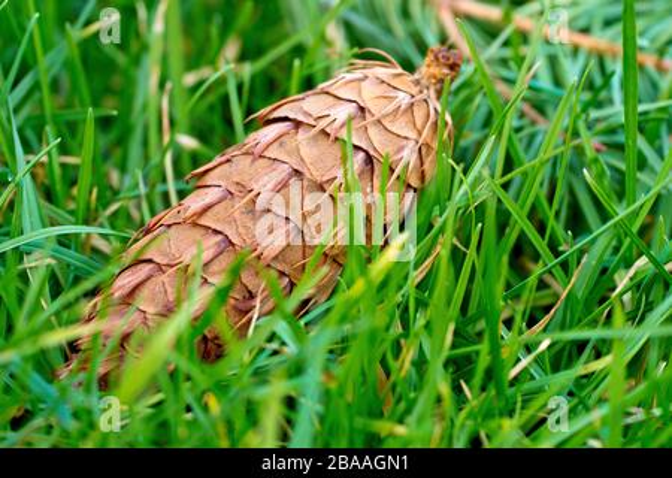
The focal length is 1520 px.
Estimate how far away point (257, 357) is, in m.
0.214
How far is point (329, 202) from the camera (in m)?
0.220
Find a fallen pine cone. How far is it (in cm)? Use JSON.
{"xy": [256, 190], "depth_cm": 22.0}
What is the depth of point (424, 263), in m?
0.223
